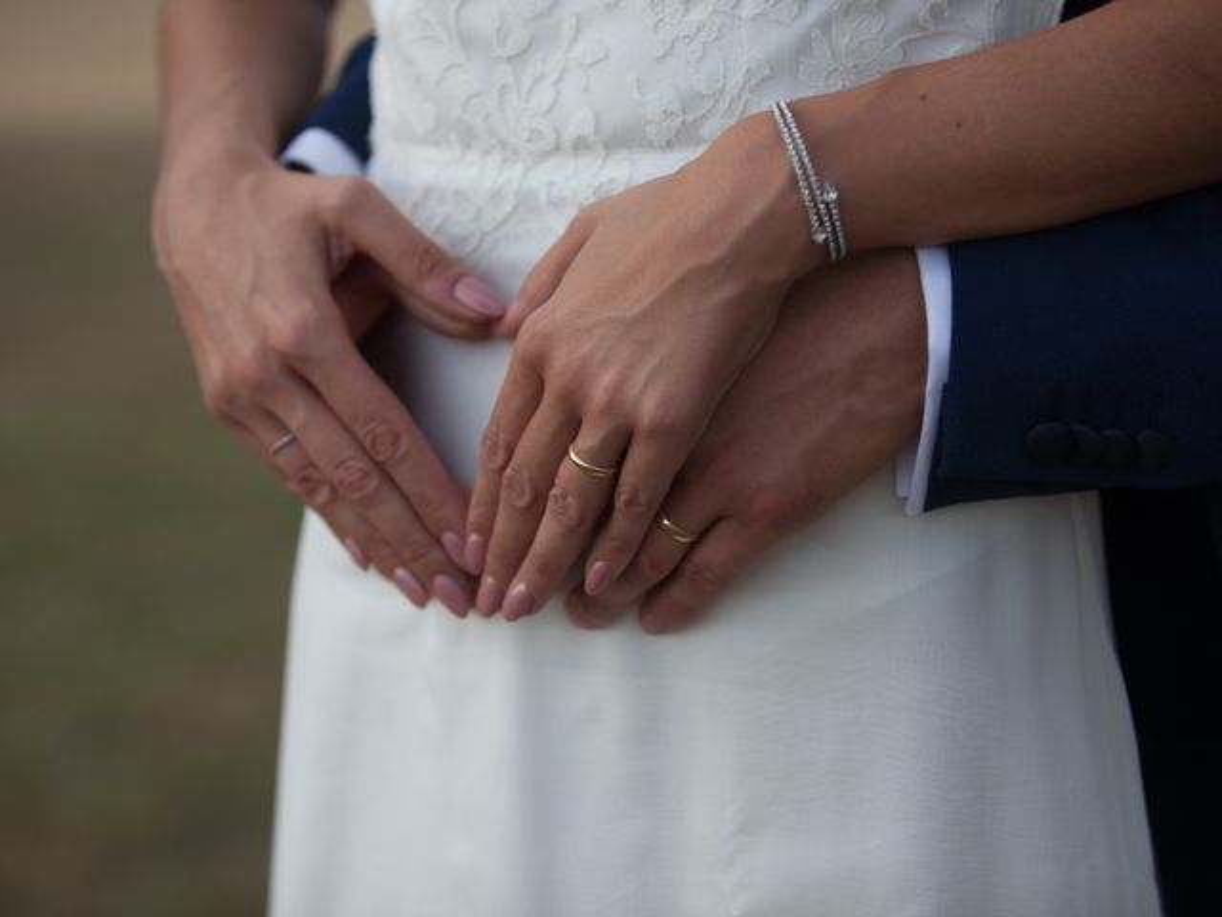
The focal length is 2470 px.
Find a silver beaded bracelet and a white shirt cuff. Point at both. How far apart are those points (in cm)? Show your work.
Silver beaded bracelet: pixel (812, 186), depth ≈ 83.5 cm
White shirt cuff: pixel (934, 377), depth ≈ 84.3 cm
Difference in the image plane ≈ 7.7 cm
Depth difference = 84.3 − 83.5 = 0.8 cm
Distance = √(difference in the image plane² + depth difference²) = √(7.7² + 0.8²) = 7.7 cm
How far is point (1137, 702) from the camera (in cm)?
93.3
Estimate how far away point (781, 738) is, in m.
0.888
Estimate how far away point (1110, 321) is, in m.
0.834
